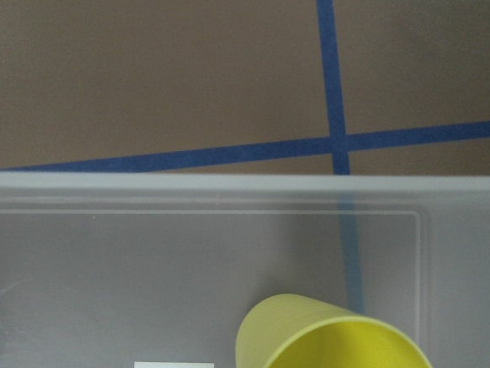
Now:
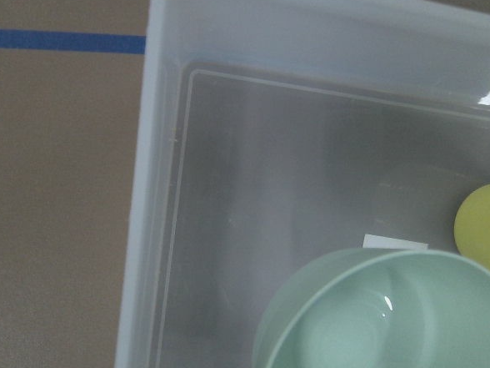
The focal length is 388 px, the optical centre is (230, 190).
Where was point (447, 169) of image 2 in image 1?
[223, 276]
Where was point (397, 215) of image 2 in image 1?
[170, 336]
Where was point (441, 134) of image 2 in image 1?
[207, 238]
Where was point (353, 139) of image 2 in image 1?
[103, 259]
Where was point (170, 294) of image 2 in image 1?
out of view
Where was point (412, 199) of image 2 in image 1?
[185, 316]
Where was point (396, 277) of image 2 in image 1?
out of view
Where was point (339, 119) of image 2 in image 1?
[83, 239]
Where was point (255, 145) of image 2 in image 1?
out of view
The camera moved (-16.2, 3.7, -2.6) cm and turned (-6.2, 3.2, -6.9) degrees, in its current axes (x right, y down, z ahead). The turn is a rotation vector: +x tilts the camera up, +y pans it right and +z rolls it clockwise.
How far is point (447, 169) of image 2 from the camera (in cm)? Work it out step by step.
Same point in image 1: (223, 276)
Lens distortion: small
Corrected for the turn = (223, 276) rotated by (6.2, -3.2, 6.9) degrees = (194, 230)
Shift in x = 194 − 447 = -253 px
Pixels from centre = 194 − 230 = -36 px
Depth = (focal length × move right − pixels from centre × move ahead) ÷ shift = (388 × (-16.2) − (-36) × (-2.6)) ÷ (-253) = (-6285.6 − 93.6) ÷ (-253) = -6379.2 ÷ (-253) = 25.2 cm
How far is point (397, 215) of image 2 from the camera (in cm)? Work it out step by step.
Same point in image 1: (170, 336)
Lens distortion: small
Corrected for the turn = (170, 336) rotated by (6.2, -3.2, 6.9) degrees = (136, 282)
Shift in x = 136 − 397 = -261 px
Pixels from centre = 136 − 230 = -94 px
Depth = (focal length × move right − pixels from centre × move ahead) ÷ shift = (388 × (-16.2) − (-94) × (-2.6)) ÷ (-261) = (-6285.6 − 244.4) ÷ (-261) = -6530 ÷ (-261) = 25.0 cm
